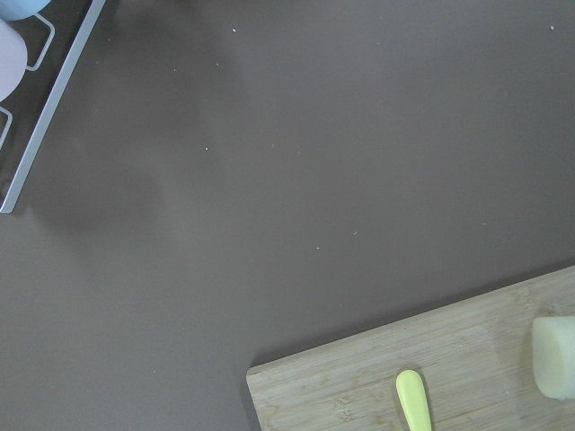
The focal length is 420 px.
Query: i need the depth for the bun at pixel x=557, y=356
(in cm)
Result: 31.5 centimetres
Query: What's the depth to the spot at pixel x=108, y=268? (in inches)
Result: 14.8 inches
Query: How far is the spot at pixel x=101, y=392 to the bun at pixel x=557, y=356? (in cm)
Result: 37.8 centimetres
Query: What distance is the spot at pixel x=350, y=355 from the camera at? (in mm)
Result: 353 millimetres
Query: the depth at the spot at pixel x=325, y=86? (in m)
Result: 0.379 metres
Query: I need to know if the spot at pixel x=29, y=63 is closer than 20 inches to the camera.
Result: Yes
